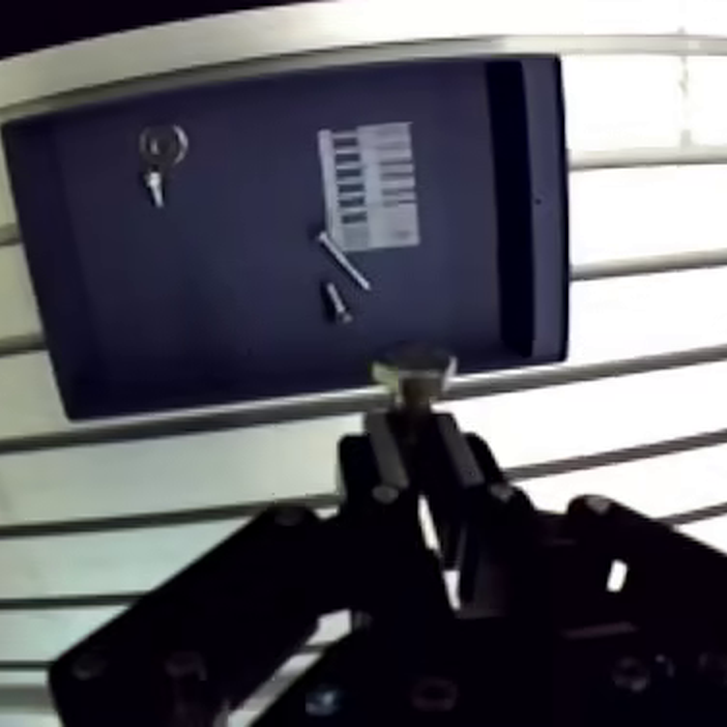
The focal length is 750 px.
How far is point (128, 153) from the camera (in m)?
0.279
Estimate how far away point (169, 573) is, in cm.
37.0
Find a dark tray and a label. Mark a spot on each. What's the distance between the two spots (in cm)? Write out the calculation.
Dark tray: at (215, 290), depth ≈ 30.2 cm
Label: at (368, 190), depth ≈ 28.6 cm
Offset in the image plane ≈ 7.2 cm
Depth offset = 30.2 - 28.6 = 1.6 cm
Total distance = √(offset in the image plane² + depth offset²) = √(7.2² + 1.6²) = 7.4 cm
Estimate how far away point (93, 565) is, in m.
0.368
